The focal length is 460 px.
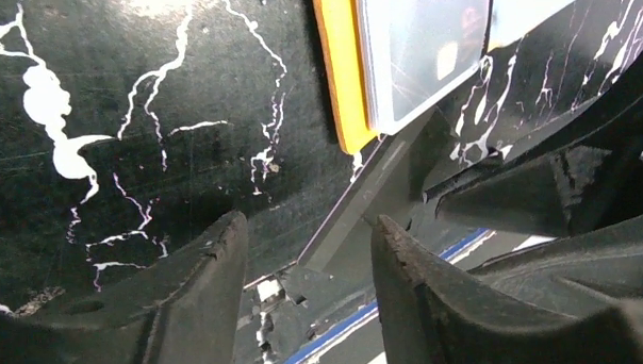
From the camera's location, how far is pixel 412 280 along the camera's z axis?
3.50 inches

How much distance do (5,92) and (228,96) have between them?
2.03 inches

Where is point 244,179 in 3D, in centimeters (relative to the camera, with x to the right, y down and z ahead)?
(-2.4, -0.1, 14.4)

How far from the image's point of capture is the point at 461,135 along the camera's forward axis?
0.722 ft

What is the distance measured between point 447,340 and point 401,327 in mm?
33

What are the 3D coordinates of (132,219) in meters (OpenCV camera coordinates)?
(-0.051, 0.010, 0.124)

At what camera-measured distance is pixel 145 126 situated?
0.113 meters

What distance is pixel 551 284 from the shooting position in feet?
0.562

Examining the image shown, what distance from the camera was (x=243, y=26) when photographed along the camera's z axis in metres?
0.116

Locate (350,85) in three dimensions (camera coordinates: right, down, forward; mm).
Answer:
(9, -30, 142)

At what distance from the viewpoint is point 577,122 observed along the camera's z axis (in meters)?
0.205

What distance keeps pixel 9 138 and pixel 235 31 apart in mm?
57

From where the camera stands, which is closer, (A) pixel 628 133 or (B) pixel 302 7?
(B) pixel 302 7

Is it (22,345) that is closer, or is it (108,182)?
(22,345)

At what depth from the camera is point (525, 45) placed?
0.217 m

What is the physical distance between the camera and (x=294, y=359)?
22.6 cm

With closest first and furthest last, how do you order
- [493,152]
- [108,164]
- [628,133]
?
[108,164], [628,133], [493,152]

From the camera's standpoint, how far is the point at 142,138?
114mm

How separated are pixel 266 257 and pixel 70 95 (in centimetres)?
9.4

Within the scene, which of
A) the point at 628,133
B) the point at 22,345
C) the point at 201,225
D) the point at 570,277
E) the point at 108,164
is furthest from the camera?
the point at 628,133

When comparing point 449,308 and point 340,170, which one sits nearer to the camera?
point 449,308

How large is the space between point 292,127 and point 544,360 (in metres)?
0.110

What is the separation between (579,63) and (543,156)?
4.09 inches
